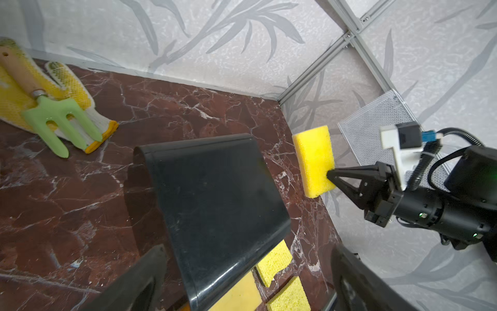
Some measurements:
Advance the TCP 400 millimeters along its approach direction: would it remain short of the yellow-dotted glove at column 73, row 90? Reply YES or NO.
NO.
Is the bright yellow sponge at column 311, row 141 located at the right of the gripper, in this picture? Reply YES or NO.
YES.
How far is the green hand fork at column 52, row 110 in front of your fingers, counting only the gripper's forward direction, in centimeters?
23.4 centimeters.
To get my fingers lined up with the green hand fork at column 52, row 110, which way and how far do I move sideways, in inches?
13.1 inches left.
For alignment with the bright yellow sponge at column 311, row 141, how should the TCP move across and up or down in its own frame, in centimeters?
11.8 centimeters right / 3.7 centimeters down.
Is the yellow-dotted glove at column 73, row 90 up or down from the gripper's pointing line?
Up.
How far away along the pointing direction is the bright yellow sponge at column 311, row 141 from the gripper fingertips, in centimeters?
23.3 centimeters.
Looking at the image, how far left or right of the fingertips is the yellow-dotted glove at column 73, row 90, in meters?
0.332 meters left.
